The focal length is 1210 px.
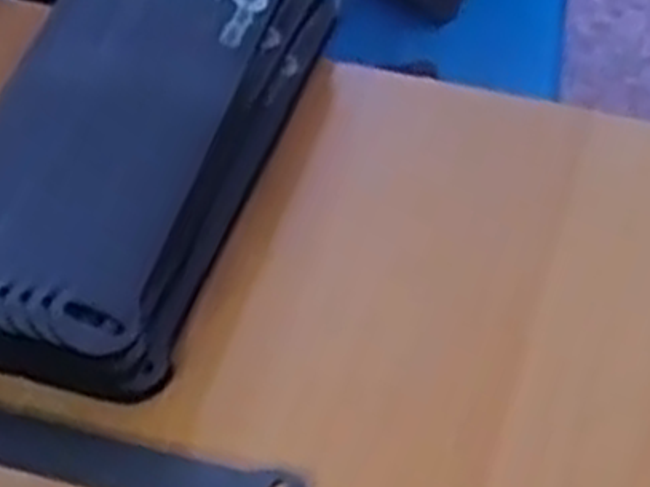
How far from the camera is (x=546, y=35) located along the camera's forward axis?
0.70m

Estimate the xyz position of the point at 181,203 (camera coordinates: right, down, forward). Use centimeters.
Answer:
(-5.1, -1.4, 46.4)

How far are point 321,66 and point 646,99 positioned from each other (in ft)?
2.87

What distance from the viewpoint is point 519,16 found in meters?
0.72

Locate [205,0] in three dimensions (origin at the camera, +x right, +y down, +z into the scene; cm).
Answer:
(-4.5, -9.6, 51.0)

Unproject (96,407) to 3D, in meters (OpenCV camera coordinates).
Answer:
(-0.082, 0.061, 0.457)

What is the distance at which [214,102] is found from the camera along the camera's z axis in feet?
1.61

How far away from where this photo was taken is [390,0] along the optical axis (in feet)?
2.29

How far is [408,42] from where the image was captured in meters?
0.69

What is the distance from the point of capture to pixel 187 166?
18.63 inches

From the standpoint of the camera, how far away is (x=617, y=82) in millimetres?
1355

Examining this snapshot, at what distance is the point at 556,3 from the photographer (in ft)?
2.39

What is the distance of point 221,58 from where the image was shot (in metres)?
0.50
